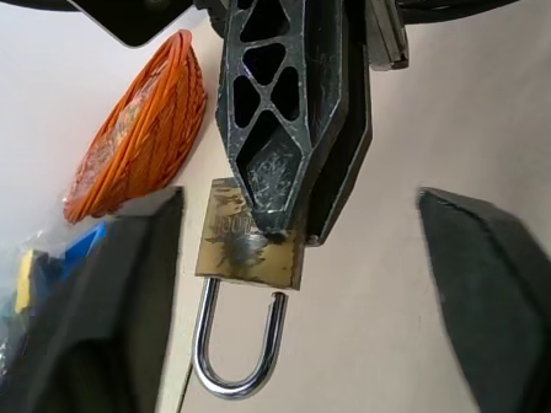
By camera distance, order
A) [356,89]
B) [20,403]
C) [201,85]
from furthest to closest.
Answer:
1. [201,85]
2. [356,89]
3. [20,403]

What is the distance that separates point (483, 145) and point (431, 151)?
0.093ft

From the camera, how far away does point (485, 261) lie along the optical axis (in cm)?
7.9

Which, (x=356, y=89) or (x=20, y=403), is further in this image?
(x=356, y=89)

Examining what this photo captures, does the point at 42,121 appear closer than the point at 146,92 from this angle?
No

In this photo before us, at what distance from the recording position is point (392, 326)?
197 mm

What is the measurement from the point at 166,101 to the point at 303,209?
0.416m

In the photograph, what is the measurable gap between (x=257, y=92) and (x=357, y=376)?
0.138 meters

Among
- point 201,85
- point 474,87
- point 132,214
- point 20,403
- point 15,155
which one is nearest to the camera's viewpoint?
point 20,403

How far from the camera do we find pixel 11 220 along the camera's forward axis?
61.6cm

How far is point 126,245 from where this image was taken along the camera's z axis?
0.080 meters

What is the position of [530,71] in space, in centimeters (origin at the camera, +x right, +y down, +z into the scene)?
(10.7, -5.7, 20.0)

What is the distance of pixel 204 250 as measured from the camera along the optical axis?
0.360 feet

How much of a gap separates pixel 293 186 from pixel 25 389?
0.190 ft

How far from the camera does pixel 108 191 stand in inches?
19.62

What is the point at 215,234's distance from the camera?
0.359ft

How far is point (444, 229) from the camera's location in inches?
3.96

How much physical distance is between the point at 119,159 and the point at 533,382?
1.509ft

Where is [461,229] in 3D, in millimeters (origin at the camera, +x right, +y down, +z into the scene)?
(34, 4, 90)

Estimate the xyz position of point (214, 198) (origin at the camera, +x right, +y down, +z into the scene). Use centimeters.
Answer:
(-1.4, -0.2, 11.2)

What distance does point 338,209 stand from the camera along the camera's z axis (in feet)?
0.370

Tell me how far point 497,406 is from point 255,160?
2.49 inches

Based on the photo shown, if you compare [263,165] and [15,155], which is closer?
[263,165]
